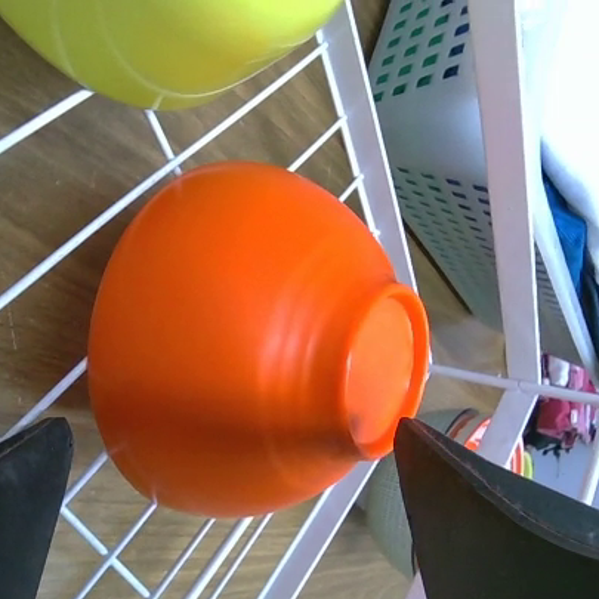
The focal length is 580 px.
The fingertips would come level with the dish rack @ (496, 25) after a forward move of 10 centimeters.
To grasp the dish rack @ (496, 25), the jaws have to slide right.
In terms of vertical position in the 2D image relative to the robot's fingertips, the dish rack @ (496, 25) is further up.
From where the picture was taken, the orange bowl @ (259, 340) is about 13 centimeters away.
